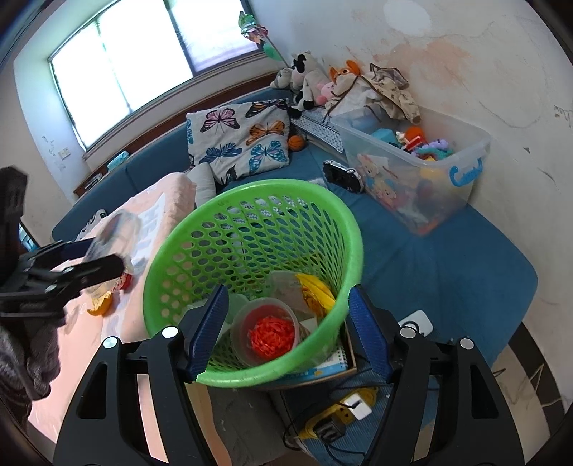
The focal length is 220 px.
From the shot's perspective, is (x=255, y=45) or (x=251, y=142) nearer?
(x=251, y=142)

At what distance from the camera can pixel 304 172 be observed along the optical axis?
0.947m

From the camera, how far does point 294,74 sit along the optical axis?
3.219 feet

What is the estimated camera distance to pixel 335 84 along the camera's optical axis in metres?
0.840

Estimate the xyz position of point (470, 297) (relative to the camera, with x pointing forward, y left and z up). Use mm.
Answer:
(359, -417, -153)

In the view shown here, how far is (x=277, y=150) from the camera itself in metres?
1.058

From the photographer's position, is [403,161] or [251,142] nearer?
[403,161]

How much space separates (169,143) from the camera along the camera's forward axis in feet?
3.611

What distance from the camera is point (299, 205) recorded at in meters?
0.307

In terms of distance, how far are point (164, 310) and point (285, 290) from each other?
0.740 feet

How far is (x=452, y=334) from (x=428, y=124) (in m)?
0.627

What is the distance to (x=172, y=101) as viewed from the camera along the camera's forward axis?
1491 millimetres

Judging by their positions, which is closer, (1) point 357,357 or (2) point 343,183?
(1) point 357,357

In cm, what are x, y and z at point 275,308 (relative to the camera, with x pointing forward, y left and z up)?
(26.6, 1.7, -9.8)

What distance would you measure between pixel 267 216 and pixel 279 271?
0.384ft

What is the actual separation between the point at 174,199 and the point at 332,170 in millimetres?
544

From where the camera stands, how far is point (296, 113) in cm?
110.0

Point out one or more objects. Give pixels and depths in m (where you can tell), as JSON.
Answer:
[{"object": "tub", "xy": [115, 229]}, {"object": "clear toy bin", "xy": [423, 169]}, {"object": "butterfly pillow", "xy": [244, 136], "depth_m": 1.077}, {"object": "basket", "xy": [337, 212], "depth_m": 0.237}, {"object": "yellow wrapper", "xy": [315, 290], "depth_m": 0.309}, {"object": "power strip", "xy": [344, 412], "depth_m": 0.291}]
